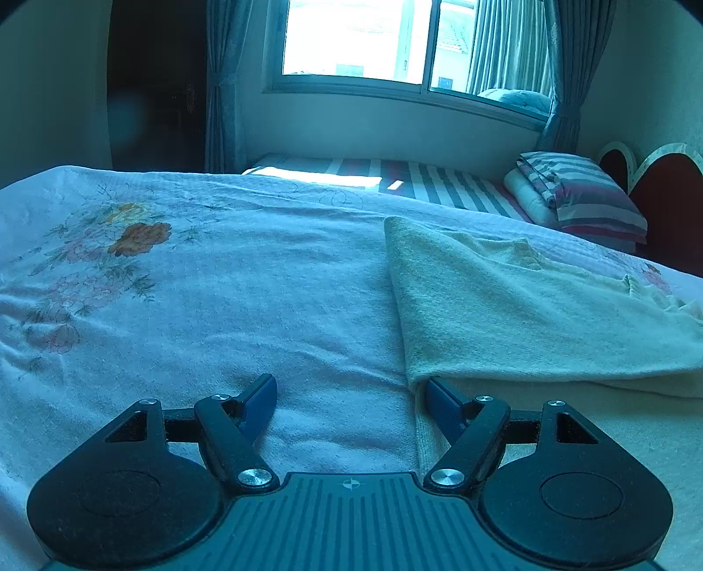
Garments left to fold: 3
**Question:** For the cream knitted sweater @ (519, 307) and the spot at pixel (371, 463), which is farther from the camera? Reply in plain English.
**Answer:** That would be the cream knitted sweater @ (519, 307).

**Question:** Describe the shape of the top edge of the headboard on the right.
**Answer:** The top edge of the headboard is curved into rounded arches.

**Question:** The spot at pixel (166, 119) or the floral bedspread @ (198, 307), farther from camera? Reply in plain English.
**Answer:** I think the spot at pixel (166, 119).

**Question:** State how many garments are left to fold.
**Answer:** There are 3 garments left to fold.

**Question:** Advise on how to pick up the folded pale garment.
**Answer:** Pinch the folded layers together firmly at an edge and lift slowly so that it doesn't unfold.

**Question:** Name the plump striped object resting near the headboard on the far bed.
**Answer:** It is a pillow.

